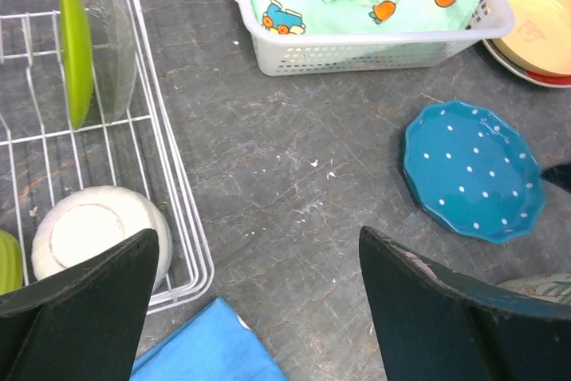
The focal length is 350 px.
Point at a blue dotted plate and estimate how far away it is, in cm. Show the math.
Pixel: (471, 167)
Opposite edges: (410, 124), (535, 221)
Size in the image = sqrt((535 - 410)^2 + (221 - 124)^2) = 158 px
Physical size: about 19.5 cm
Distance from the camera = focal length * physical size / size in the image = 350 * 19.5 / 158 = 43.2 cm
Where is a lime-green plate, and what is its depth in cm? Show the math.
Pixel: (76, 43)
Opposite edges: (64, 64), (91, 62)
Size in the image = sqrt((91 - 64)^2 + (64 - 62)^2) = 27 px
Physical size: about 2.3 cm
Distance from the camera = focal length * physical size / size in the image = 350 * 2.3 / 27 = 29.8 cm
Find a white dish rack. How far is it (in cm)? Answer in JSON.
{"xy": [6, 160], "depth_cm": 36.6}
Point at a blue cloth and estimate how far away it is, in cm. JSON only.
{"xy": [213, 351], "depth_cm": 32.4}
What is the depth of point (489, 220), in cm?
42.9
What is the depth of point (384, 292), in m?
0.117
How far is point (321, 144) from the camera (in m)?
0.438
